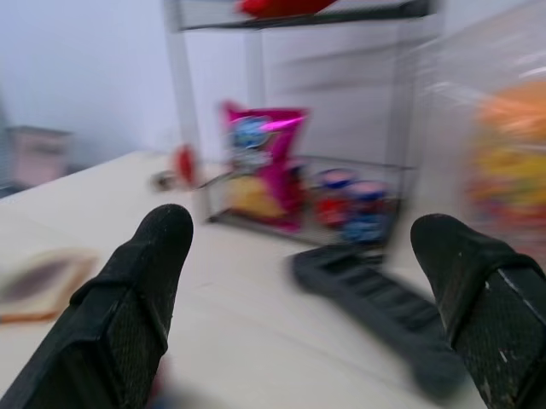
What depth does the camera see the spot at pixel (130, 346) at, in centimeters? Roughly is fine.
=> Approx. 6 cm
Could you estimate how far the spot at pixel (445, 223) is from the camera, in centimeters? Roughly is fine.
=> Approx. 9 cm
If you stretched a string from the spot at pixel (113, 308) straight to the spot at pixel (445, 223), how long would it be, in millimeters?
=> Approx. 84 mm
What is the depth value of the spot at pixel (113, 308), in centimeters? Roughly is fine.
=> Approx. 6 cm
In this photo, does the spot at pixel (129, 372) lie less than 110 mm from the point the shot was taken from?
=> Yes
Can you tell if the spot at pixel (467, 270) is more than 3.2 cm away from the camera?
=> Yes
